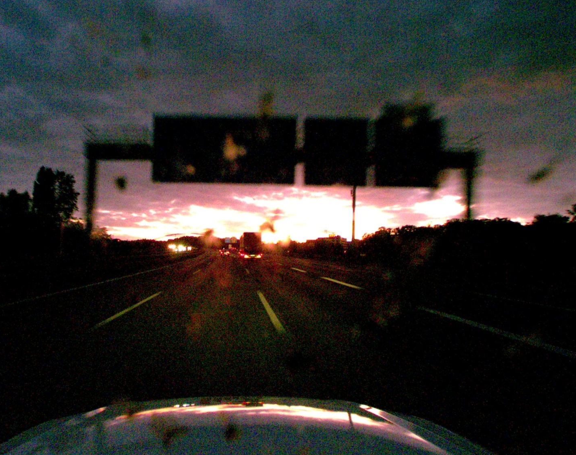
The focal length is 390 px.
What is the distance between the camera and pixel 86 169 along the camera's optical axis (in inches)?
941

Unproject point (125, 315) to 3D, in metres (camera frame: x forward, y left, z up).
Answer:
(8.83, 3.84, -2.07)

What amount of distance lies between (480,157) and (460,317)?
20.1m

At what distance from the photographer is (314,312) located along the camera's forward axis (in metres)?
9.70

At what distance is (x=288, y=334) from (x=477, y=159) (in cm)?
2321

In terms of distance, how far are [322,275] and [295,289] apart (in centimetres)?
840

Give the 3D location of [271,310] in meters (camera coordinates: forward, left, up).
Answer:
(9.79, 0.41, -2.05)

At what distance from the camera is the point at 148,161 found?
2383cm

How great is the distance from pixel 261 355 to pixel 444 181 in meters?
22.3

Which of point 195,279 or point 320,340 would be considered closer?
point 320,340

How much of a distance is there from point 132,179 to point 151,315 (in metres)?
16.7

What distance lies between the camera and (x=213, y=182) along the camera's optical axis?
79.8 feet

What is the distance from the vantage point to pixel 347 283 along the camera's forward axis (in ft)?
57.8

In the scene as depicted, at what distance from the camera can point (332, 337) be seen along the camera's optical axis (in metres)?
6.84

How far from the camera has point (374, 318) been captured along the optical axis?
28.9 ft

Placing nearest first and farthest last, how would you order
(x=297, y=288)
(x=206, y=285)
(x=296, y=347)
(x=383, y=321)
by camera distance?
(x=296, y=347)
(x=383, y=321)
(x=297, y=288)
(x=206, y=285)

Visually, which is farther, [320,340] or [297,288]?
[297,288]

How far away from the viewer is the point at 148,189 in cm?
2381

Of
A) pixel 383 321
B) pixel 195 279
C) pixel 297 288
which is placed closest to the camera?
pixel 383 321

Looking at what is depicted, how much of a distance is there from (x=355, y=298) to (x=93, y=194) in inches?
759

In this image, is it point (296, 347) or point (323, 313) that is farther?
point (323, 313)

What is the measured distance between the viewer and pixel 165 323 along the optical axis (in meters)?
7.90

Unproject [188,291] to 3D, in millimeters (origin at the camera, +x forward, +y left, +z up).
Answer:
(14583, 3784, -2393)
